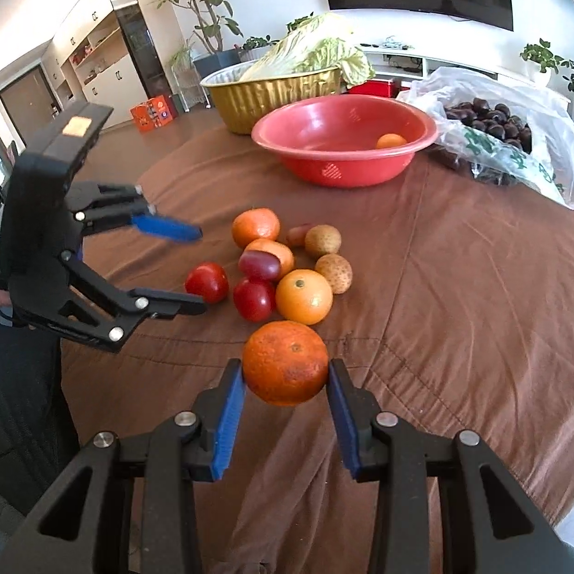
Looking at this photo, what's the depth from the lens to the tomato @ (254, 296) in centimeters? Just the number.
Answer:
17.4
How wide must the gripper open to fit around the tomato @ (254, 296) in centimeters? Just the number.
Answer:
2.7
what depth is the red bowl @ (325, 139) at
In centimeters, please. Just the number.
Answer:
32.1
